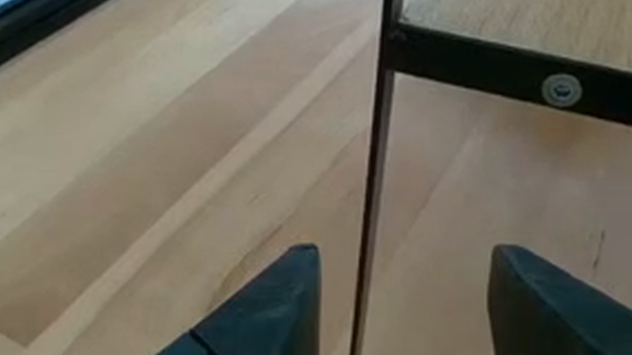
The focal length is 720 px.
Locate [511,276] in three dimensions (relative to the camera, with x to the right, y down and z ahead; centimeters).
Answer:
(2.6, 1.3, 9.4)

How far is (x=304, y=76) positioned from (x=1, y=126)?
0.16 metres

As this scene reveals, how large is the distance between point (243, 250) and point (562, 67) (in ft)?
0.62

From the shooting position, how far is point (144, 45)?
1.344 feet

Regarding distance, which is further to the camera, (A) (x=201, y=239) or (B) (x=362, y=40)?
(B) (x=362, y=40)

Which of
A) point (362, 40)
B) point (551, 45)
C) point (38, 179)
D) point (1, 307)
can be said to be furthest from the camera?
point (362, 40)

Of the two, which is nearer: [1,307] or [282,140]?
[1,307]

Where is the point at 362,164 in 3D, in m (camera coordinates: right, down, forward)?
(0.022, -0.006, 0.343)

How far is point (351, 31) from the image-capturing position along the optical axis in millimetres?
430

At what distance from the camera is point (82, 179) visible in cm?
32.5

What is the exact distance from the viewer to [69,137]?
0.34m

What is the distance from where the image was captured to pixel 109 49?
15.90 inches

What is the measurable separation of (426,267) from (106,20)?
0.26 meters

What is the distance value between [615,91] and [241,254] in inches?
7.63

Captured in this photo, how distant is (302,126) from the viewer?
1.183 feet

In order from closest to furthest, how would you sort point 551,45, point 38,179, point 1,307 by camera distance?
1. point 551,45
2. point 1,307
3. point 38,179

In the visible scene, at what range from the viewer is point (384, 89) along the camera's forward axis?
0.489 feet

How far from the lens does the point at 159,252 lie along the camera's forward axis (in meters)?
0.29

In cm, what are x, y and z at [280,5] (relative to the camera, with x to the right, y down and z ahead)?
(-2.2, -11.0, 45.3)

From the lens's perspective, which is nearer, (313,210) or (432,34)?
(432,34)

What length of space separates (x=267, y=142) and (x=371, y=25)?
0.430 ft

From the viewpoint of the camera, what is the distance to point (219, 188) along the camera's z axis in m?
0.32

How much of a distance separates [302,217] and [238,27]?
0.537 feet
